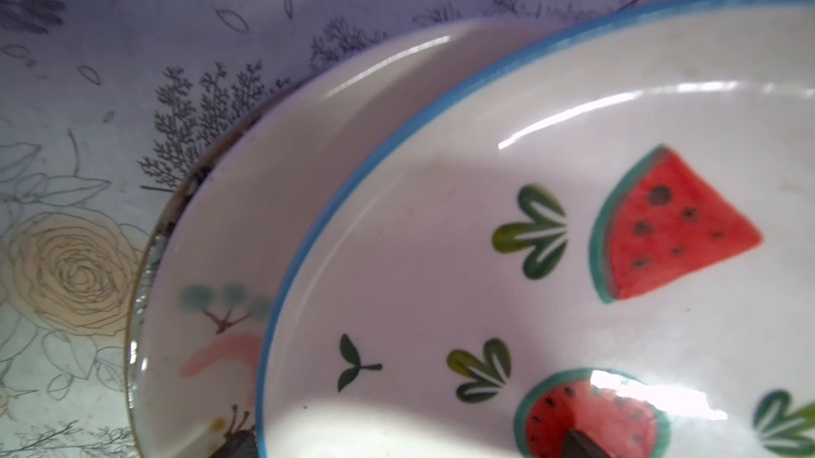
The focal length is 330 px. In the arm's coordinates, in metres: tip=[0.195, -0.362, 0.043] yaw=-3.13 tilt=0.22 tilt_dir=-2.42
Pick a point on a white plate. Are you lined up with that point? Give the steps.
White plate: pixel (494, 307)
Going straight down, the gripper lands at: (405, 438)
Offset right in the image ≈ 0.024 m
Offset up in the image ≈ 0.039 m
Image right, in the arm's axes = (cos(yaw), sin(yaw)) = (cos(-3.13), sin(-3.13)) = (-1.000, -0.012)
Image up, in the arm's axes = (-sin(yaw), cos(yaw)) = (0.012, -1.000)
Move = offset right * image right + offset up * image up = 0.024 * (-1.000, -0.012) + 0.039 * (0.012, -1.000) = (-0.024, -0.039) m
Goal = tip + move = (0.195, -0.362) + (-0.024, -0.039) = (0.171, -0.401) m
Length of the move = sqrt((-0.024)^2 + (-0.039)^2) = 0.046 m
Lined up (within 0.02 m)? 0.046 >= 0.02, so no
